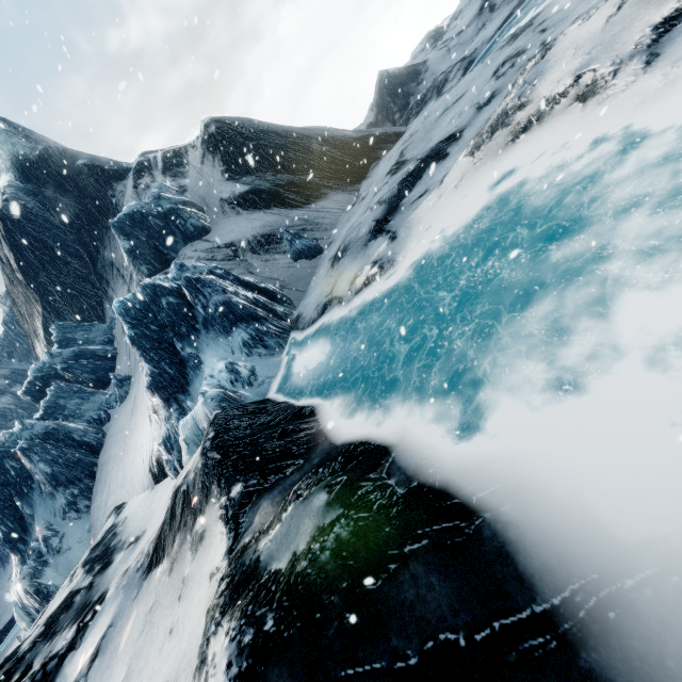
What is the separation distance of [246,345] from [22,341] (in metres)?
69.6

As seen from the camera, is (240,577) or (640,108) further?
(640,108)

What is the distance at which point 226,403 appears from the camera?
33.2ft

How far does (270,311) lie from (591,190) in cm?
1130

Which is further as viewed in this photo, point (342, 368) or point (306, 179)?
point (306, 179)

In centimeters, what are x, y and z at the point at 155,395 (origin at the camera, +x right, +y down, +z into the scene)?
(-748, 221, 1372)

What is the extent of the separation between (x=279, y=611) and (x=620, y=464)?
3.22m

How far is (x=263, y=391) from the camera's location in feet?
35.0

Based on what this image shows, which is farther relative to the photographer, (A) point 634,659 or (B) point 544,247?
(B) point 544,247

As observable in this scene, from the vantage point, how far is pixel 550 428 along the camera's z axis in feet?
10.7

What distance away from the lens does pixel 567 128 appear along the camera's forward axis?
621 cm

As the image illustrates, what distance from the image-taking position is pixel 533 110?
7.35m

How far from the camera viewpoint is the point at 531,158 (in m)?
6.74

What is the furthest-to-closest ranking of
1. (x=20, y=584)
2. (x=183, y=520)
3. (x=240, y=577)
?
(x=20, y=584)
(x=183, y=520)
(x=240, y=577)

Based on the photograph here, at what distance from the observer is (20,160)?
34656mm

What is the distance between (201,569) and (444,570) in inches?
166

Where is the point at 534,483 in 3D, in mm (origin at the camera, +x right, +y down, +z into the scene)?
(1685, 1239, 2971)

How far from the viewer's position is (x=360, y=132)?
78.7 feet

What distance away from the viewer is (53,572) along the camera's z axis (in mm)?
15586

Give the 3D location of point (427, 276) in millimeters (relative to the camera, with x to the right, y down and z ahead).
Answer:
(1896, -1408, 7445)

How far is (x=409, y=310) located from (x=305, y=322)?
18.4ft

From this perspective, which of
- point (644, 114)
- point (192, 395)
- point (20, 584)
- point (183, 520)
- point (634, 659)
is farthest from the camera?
point (20, 584)

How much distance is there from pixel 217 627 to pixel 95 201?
127 feet
